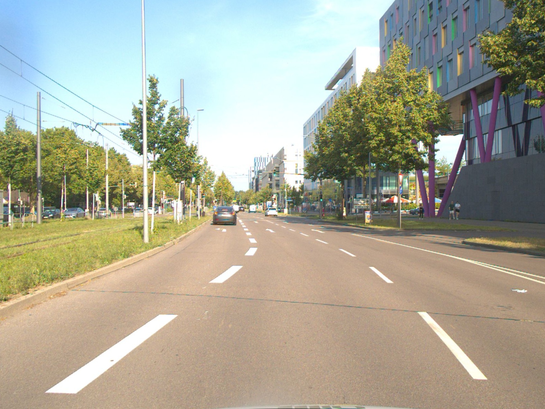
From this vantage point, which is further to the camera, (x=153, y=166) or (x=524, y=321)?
(x=153, y=166)

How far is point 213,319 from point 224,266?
19.5 ft

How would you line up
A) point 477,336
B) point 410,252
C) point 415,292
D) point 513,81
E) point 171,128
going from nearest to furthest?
1. point 477,336
2. point 415,292
3. point 410,252
4. point 513,81
5. point 171,128

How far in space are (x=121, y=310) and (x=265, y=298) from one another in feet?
7.27

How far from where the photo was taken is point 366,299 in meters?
8.43

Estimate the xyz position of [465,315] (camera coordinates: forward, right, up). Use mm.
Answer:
(7262, 2573, -1406)

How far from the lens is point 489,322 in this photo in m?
6.94

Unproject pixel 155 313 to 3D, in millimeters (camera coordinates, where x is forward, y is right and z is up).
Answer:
(7457, -1571, -1390)

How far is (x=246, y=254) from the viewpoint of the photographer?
52.1 ft

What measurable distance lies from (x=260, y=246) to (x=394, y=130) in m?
19.9

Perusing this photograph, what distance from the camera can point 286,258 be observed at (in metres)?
14.8

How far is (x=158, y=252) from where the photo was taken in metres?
16.0

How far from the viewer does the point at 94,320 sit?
273 inches

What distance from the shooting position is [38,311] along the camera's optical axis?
747cm

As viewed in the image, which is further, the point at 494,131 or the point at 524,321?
the point at 494,131

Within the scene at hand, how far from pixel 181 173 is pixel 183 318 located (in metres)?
29.7

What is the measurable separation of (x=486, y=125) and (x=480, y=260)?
40532mm

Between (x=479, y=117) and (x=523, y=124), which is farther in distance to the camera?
(x=479, y=117)

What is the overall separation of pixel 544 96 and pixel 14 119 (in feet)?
101

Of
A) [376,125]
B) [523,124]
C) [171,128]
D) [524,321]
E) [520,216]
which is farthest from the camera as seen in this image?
[523,124]

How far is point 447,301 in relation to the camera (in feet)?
27.4

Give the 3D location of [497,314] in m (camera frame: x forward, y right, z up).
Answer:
(7.37, 3.06, -1.42)

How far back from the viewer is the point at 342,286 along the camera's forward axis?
976 cm
